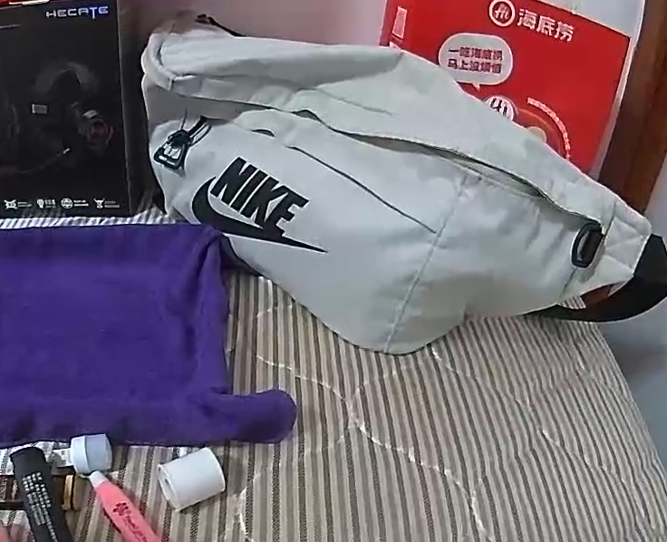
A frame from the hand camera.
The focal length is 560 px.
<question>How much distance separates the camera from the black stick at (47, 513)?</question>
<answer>10.0 in</answer>
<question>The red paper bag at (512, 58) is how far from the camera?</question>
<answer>18.8 in</answer>
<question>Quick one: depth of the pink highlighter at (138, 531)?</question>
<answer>10.4 in</answer>
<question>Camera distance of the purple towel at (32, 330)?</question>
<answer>15.1 in</answer>
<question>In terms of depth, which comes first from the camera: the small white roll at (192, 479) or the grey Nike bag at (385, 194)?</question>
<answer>the small white roll</answer>
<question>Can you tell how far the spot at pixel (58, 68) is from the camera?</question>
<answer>17.4 in</answer>
